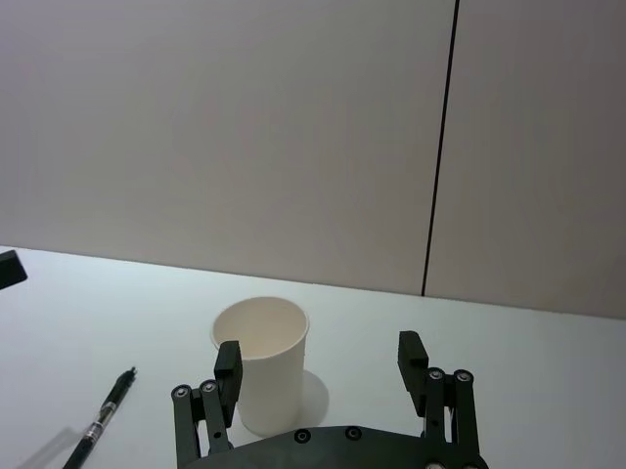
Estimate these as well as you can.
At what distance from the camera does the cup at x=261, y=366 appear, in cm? 32.4 centimeters
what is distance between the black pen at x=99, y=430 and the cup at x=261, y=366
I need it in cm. 19.9 centimeters
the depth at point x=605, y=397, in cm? 40.5 centimeters
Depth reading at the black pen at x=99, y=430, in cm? 38.2 centimeters
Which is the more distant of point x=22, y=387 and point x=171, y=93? Point x=171, y=93
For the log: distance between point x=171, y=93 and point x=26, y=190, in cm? 35.8 centimeters
